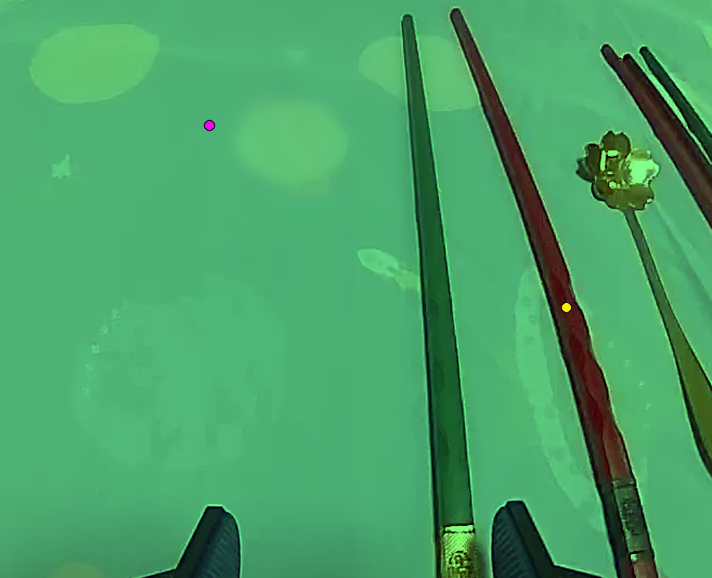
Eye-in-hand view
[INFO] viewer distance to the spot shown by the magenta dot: 20.4 centimetres.
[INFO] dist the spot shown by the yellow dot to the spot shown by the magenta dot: 12.1 centimetres.
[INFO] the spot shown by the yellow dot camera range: 17.3 centimetres.
